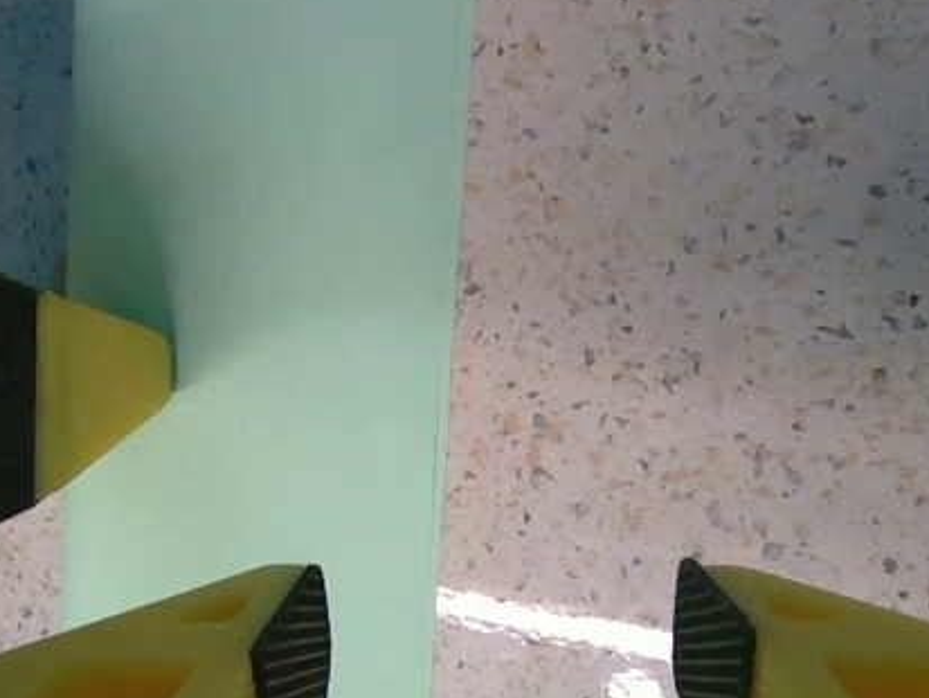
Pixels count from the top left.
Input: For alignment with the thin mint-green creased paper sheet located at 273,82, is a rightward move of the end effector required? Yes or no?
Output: No.
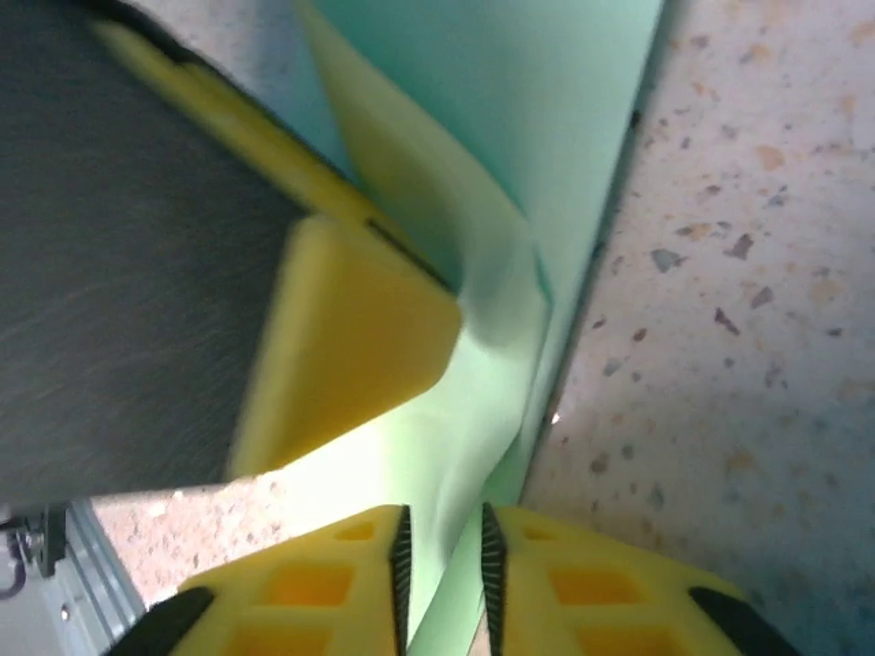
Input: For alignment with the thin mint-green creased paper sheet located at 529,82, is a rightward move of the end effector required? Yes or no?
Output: Yes.
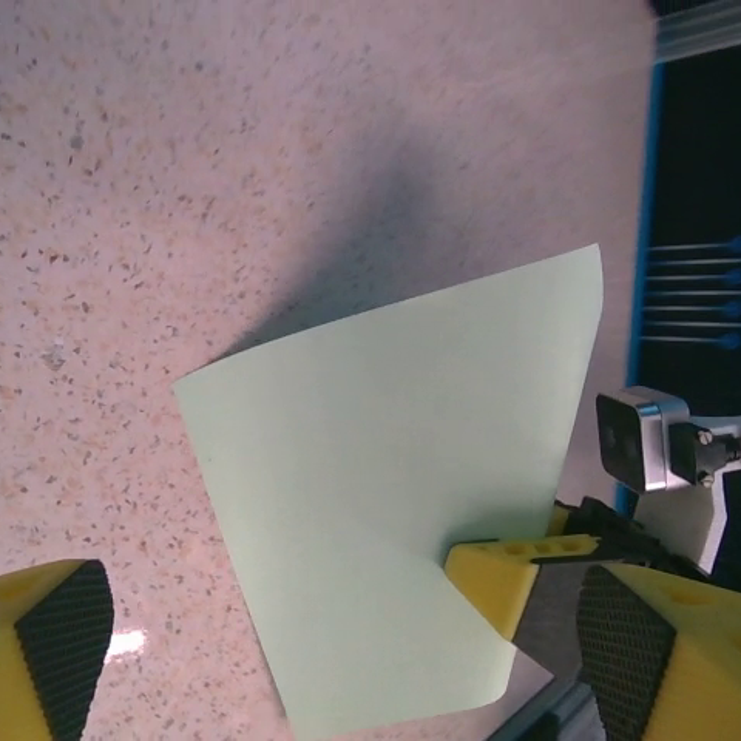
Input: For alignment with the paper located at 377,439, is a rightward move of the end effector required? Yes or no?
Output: Yes.
